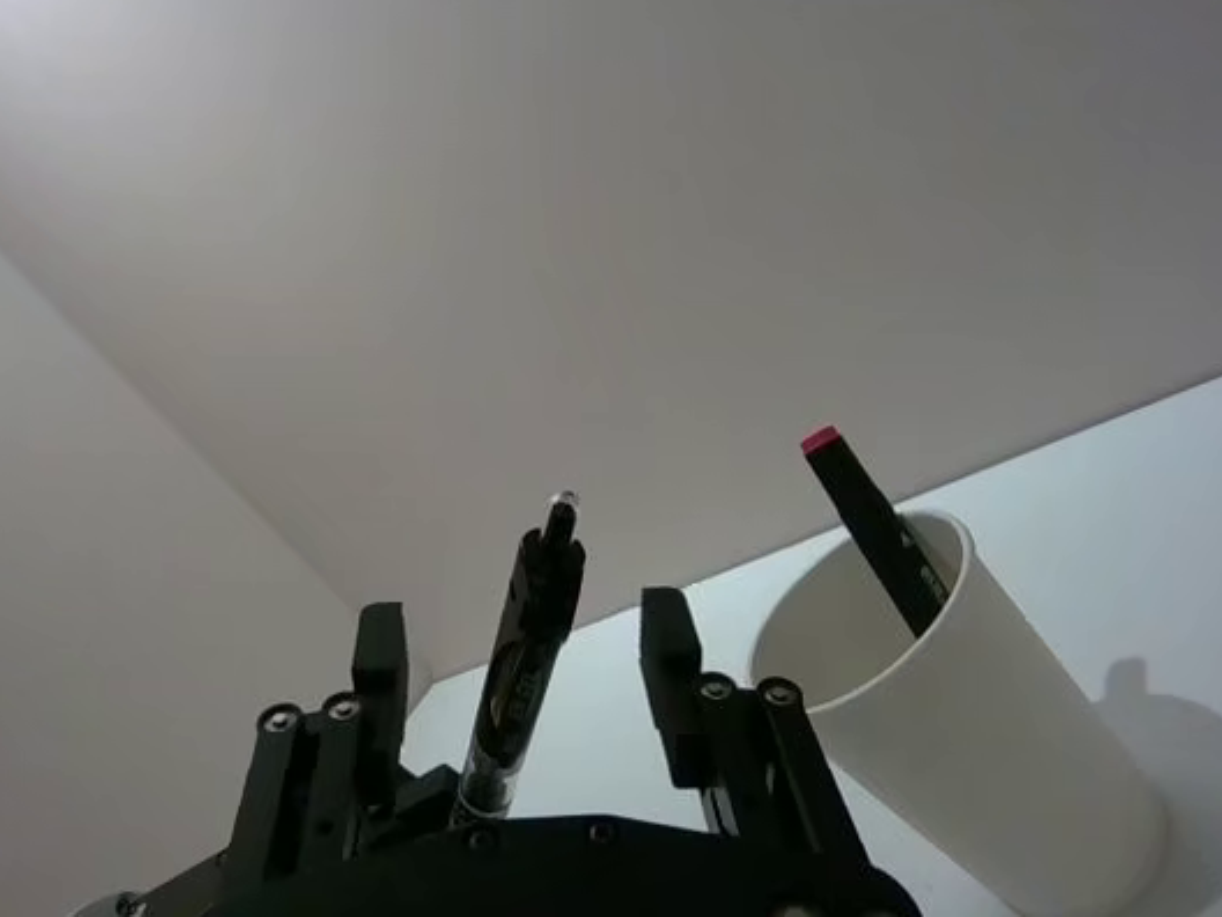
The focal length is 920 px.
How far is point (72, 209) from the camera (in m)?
0.839
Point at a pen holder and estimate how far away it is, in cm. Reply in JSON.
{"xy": [961, 721], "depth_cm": 25.9}
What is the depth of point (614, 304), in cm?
59.4
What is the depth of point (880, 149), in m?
0.454
